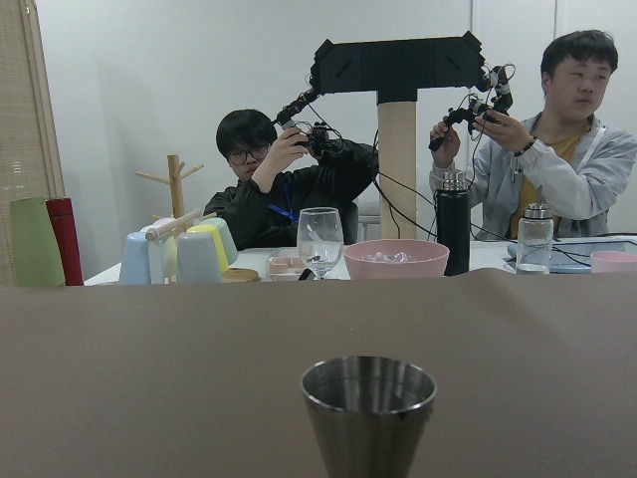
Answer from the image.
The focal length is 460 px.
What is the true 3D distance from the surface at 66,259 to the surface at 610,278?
About 34.2 inches
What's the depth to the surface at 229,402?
About 14.6 inches
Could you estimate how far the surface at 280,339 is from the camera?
About 19.1 inches
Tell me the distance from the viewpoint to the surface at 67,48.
About 96.3 inches
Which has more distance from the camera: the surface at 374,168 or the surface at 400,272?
The surface at 374,168
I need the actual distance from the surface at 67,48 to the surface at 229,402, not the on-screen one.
About 106.0 inches
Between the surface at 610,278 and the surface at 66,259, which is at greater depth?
The surface at 66,259
